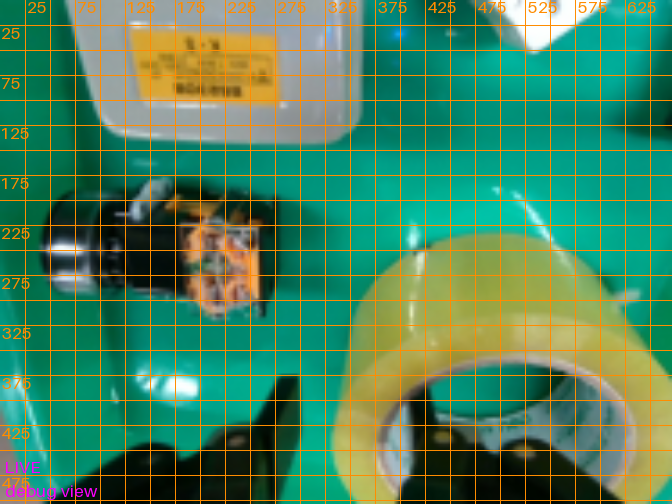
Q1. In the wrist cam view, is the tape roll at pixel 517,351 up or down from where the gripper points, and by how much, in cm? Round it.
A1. Up by 3 cm.

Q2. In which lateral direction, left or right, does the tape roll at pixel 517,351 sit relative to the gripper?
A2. Right.

